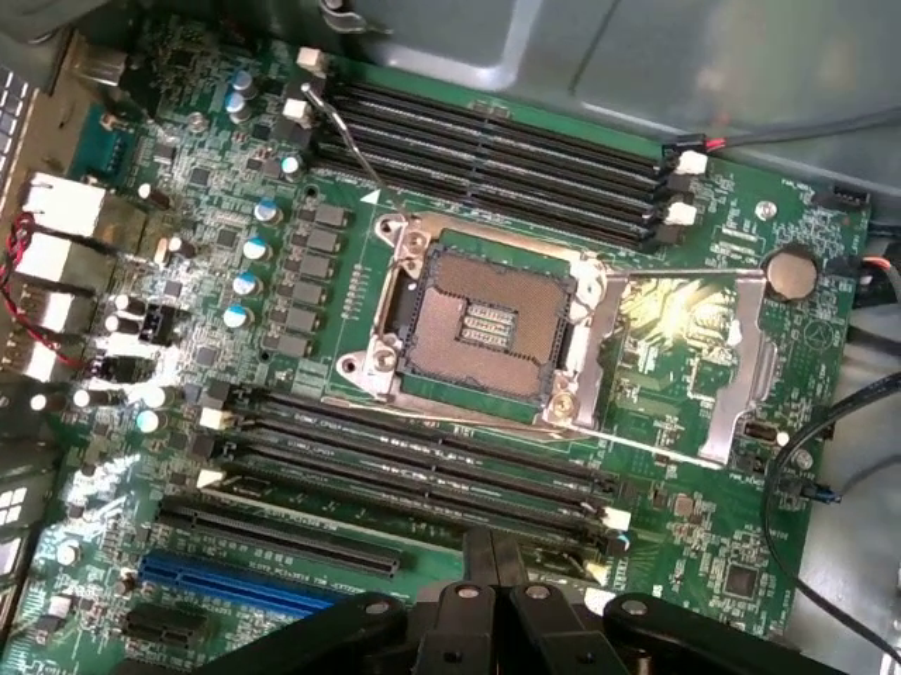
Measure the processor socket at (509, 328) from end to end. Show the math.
True size ≈ 5.8 cm
Opposite edges: (415, 307), (561, 341)
Size in the image = √((561 − 415)² + (341 − 307)²) = 150 px
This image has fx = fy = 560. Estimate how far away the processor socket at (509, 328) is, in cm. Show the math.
Depth = focal length × true size ÷ size in the image = 560 × 5.8 ÷ 150 = 21.7 cm
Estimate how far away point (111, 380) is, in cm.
19.6
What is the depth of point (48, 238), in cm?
18.3
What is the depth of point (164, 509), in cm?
19.7
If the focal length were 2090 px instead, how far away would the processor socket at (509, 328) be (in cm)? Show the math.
Depth = focal length × true size ÷ size in the image = 2090 × 5.8 ÷ 150 = 80.8 cm
